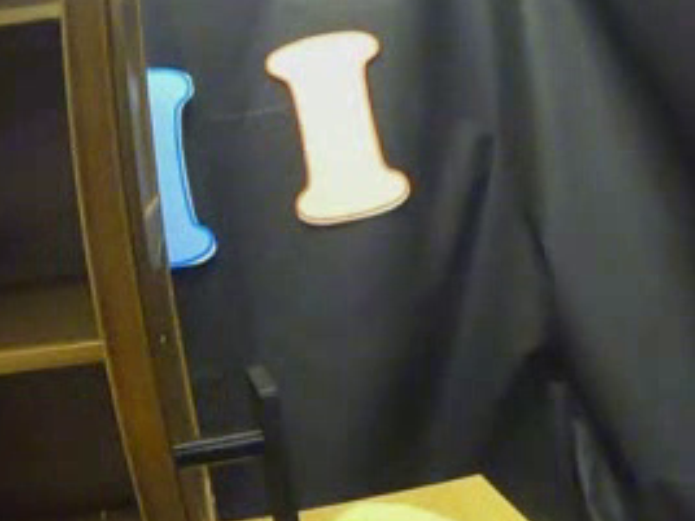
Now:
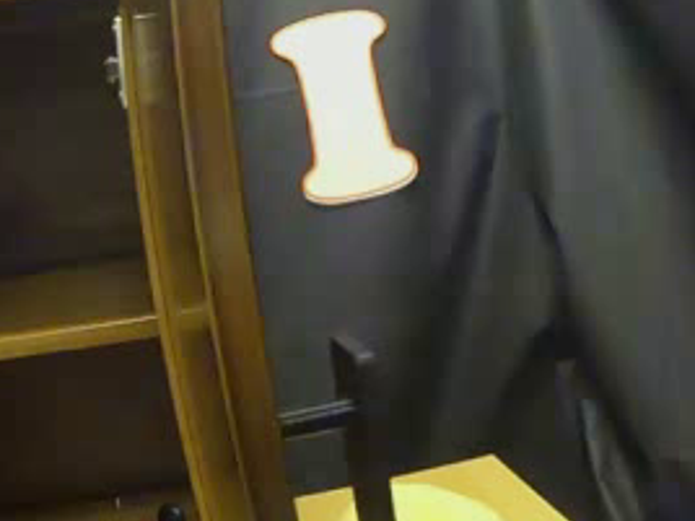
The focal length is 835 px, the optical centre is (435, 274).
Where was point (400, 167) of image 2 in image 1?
[393, 187]
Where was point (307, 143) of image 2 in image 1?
[300, 164]
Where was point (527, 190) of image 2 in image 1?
[520, 211]
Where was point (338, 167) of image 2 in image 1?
[331, 187]
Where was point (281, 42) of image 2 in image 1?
[275, 63]
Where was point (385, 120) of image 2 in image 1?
[377, 141]
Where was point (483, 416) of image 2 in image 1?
[474, 436]
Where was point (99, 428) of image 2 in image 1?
[81, 446]
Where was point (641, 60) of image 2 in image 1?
[632, 81]
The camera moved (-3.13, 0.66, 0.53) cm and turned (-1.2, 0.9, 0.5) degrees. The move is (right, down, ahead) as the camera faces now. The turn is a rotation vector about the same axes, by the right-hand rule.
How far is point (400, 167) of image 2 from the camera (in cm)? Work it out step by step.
Same point in image 1: (393, 187)
Lens distortion: too large to triangulate
Depth ~ 126.7 cm
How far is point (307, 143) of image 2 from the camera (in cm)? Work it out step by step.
Same point in image 1: (300, 164)
Lens distortion: too large to triangulate
Depth ~ 120.2 cm
